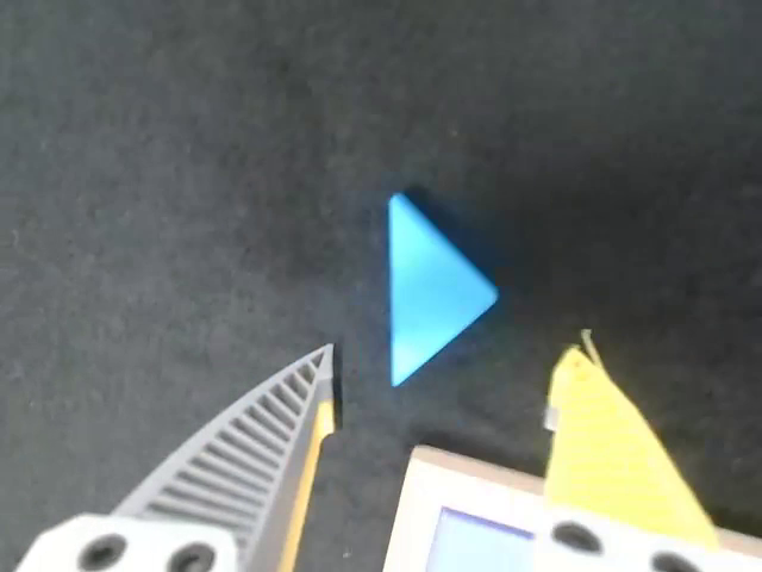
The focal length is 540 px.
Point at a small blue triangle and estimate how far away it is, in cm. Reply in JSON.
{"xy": [441, 292], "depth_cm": 13.7}
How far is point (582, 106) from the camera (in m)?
0.129
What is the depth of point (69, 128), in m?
0.166
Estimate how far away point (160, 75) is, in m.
0.155
